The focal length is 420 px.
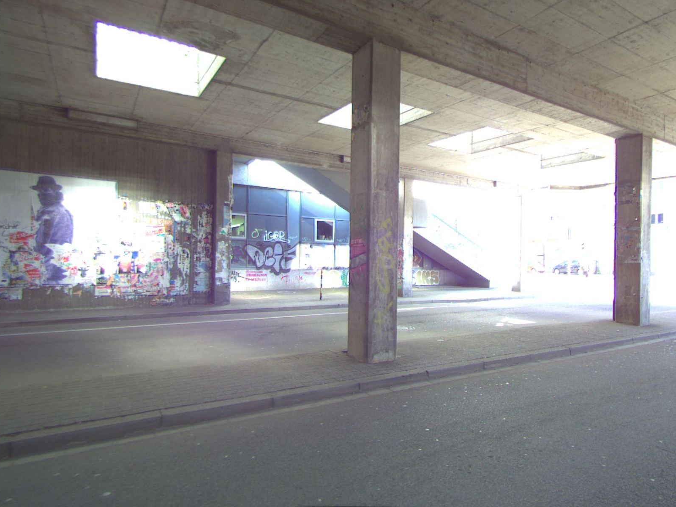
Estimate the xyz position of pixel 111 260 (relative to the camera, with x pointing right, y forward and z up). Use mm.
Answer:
(-6054, 11296, -190)

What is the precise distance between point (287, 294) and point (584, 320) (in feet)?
31.1

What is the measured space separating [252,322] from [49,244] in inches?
226

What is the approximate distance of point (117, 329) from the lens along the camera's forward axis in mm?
8343

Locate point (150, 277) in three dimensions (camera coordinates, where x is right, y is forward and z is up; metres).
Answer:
(-5.25, 11.79, -0.66)

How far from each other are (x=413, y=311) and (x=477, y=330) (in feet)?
13.0

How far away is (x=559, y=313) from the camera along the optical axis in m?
11.0

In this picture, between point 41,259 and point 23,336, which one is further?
point 41,259

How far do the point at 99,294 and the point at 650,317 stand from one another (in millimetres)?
13699

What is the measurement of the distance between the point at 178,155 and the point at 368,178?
8.63 m

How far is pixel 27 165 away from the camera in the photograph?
34.1ft

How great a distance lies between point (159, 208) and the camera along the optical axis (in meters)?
11.9

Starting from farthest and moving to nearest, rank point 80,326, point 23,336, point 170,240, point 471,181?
1. point 471,181
2. point 170,240
3. point 80,326
4. point 23,336

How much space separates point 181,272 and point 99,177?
3177mm

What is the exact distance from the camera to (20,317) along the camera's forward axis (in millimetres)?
9328

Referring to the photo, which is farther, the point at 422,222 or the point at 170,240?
the point at 422,222

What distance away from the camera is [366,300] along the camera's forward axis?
17.5 ft

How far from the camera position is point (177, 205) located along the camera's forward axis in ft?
39.7

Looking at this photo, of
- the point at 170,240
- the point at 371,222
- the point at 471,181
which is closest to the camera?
the point at 371,222

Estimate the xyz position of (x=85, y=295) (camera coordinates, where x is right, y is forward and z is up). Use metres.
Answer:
(-6.56, 10.99, -1.04)

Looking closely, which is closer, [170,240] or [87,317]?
[87,317]

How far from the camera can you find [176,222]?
1211 centimetres

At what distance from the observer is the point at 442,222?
64.0ft
